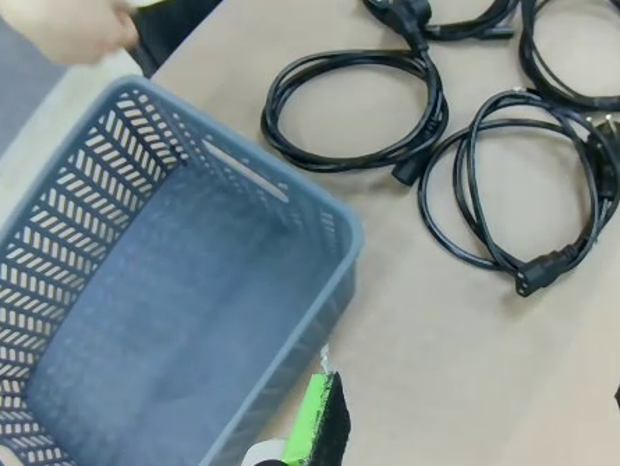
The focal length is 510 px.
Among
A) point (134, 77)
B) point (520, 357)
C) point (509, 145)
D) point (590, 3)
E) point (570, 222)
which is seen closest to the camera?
point (134, 77)

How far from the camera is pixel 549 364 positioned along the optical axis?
0.359m

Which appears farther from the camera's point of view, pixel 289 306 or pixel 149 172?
pixel 149 172

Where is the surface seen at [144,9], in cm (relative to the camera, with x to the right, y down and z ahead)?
(-21.3, -27.8, 57.0)

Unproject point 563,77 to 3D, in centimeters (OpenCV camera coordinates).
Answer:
(24.2, -15.1, 42.8)

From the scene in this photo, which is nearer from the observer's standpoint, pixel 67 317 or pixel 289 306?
pixel 289 306

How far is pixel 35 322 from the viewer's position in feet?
1.294

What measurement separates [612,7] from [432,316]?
393 millimetres

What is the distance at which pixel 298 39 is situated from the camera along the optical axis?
48.4cm

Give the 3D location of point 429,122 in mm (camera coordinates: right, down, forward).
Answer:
(99, -93, 406)

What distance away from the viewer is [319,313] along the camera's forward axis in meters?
0.287

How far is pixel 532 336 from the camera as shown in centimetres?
36.8

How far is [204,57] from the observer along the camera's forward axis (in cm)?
49.5

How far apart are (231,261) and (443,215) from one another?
181 millimetres

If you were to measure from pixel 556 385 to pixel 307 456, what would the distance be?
32.7cm

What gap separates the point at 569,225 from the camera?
0.388 m

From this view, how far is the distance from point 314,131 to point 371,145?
0.054m

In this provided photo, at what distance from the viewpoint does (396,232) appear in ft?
1.349

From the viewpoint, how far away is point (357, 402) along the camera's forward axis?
0.376 m

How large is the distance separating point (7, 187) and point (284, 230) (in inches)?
55.61

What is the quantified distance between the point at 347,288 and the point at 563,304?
18.3 cm

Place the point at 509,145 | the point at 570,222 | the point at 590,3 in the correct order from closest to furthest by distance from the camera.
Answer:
1. the point at 570,222
2. the point at 509,145
3. the point at 590,3
